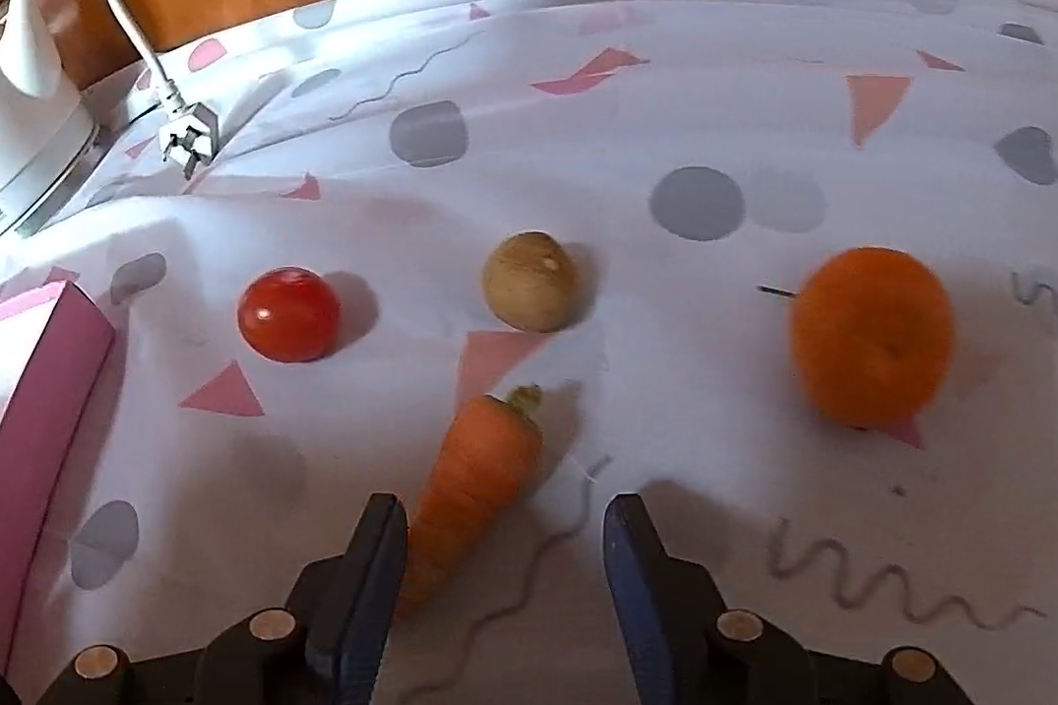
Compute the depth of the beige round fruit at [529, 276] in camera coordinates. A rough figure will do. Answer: 6 inches
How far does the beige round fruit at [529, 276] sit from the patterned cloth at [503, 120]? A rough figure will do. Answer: 3 inches
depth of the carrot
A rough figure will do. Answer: 5 inches
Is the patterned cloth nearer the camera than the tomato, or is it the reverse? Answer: the tomato
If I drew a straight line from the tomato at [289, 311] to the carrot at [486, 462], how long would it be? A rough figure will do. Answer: 3 inches
